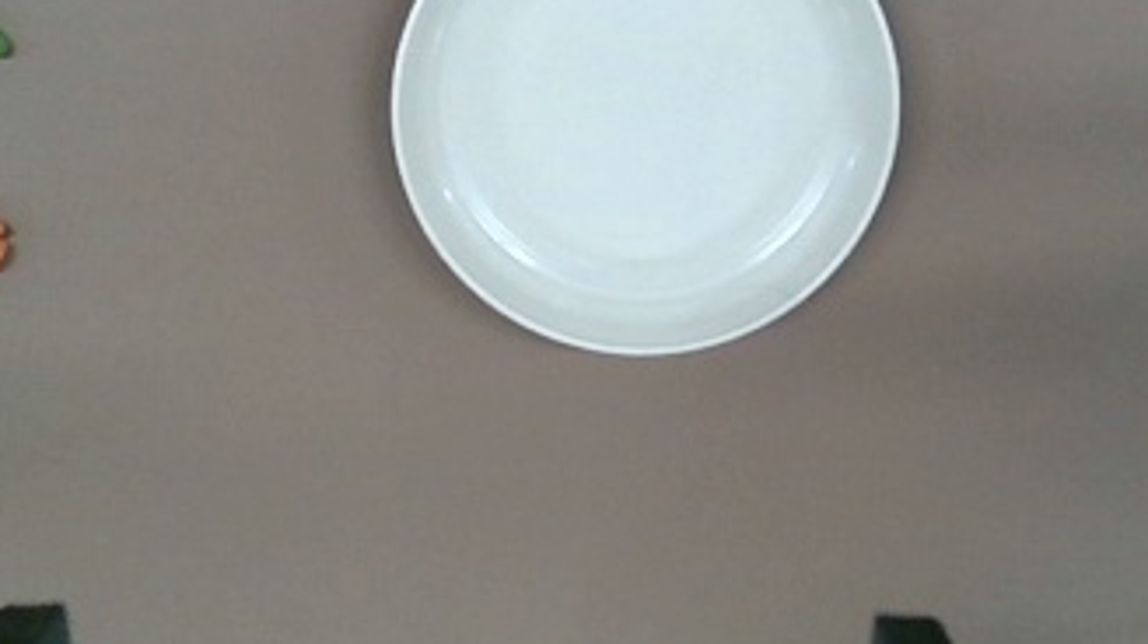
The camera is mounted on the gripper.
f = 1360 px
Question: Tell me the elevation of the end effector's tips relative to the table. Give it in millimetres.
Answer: The tips are 398 mm up.

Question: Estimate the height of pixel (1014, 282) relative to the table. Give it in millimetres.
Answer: It's 0 mm up.

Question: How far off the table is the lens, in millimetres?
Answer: The camera is at 545 mm.

